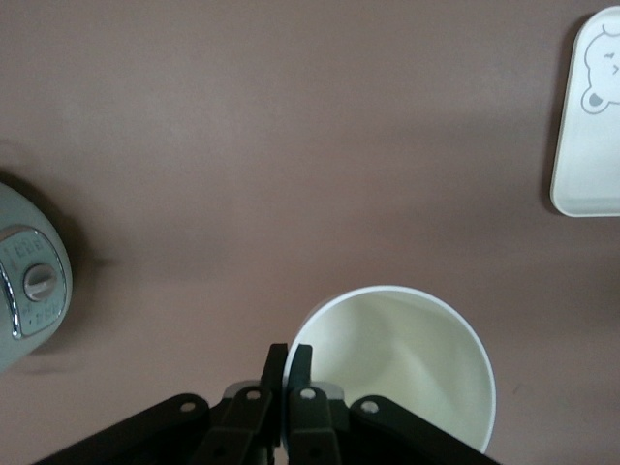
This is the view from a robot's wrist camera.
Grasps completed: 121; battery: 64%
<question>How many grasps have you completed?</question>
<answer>121 grasps</answer>
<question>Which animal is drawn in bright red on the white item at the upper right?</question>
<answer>It's a bear, drawn in grey, not red.</answer>
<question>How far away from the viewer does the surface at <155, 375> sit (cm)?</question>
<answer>53.7</answer>
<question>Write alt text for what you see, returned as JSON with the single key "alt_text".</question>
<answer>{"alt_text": "A black robot gripper at the rim of an empty white cup on a brownish surface, with a pale green device with a knob at the left and a white item with a bear drawing at the upper right."}</answer>
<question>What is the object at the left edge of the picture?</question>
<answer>A pale green device with a knob</answer>
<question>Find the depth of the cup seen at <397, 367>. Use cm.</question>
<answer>19.4</answer>
